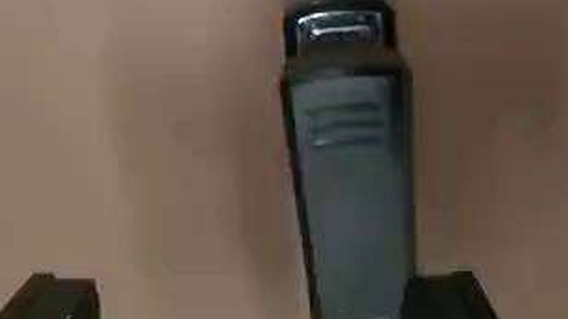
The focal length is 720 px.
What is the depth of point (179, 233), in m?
0.270
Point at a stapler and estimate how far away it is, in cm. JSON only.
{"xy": [349, 177], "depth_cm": 19.0}
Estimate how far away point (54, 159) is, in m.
0.266
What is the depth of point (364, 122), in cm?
18.6
